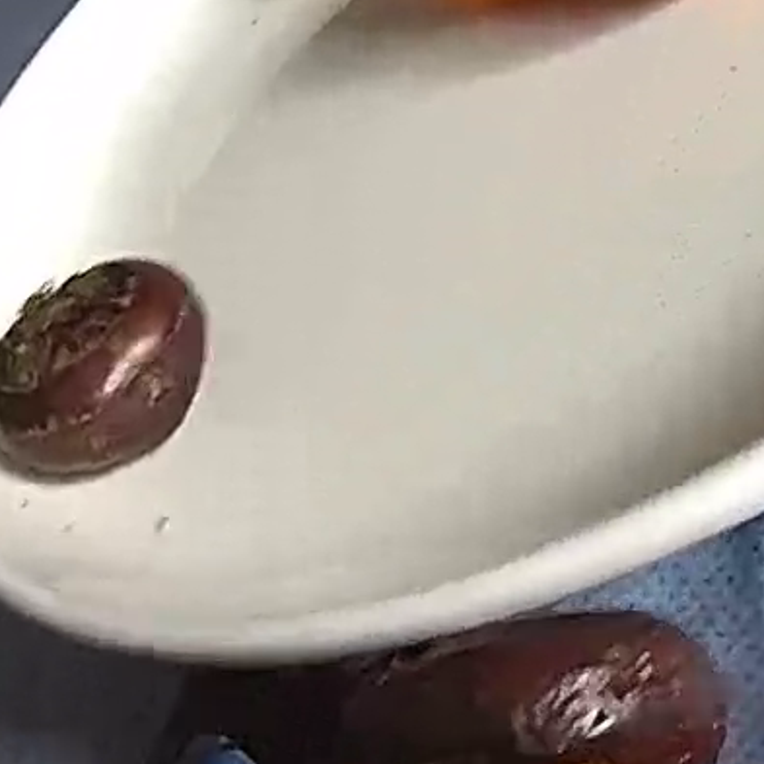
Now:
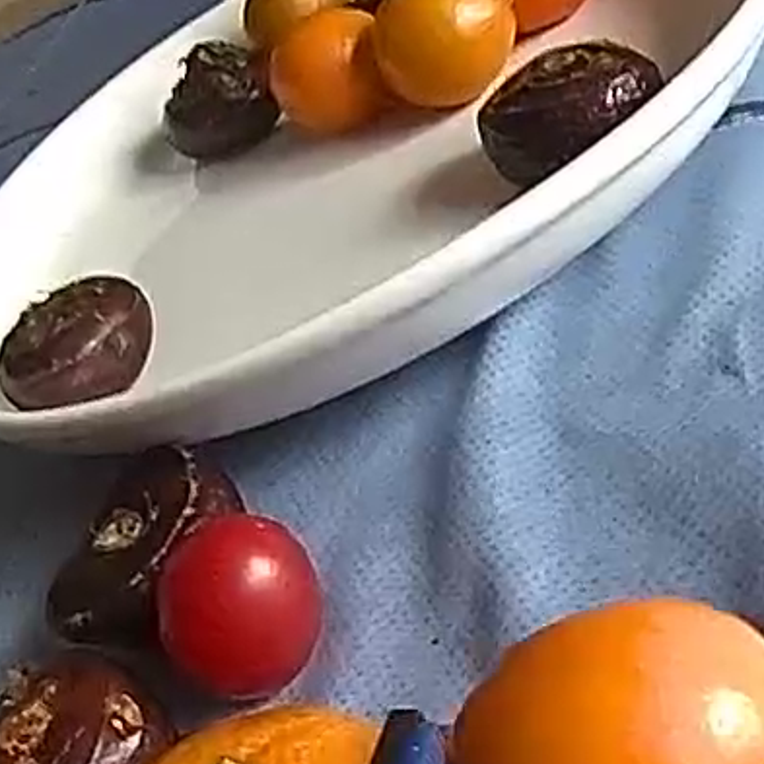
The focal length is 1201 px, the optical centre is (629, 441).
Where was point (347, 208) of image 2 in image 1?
[519, 148]
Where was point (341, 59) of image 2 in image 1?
out of view
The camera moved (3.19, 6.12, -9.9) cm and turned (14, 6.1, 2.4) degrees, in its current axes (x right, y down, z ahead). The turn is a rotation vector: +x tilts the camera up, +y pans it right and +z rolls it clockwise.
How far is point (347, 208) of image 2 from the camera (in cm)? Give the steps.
Same point in image 1: (519, 148)
Lens distortion: too large to triangulate
Estimated depth ≈ 30.2 cm
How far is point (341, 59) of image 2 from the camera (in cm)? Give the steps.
Same point in image 1: out of view, so can't triangulate
Estimated depth ≈ 31.5 cm
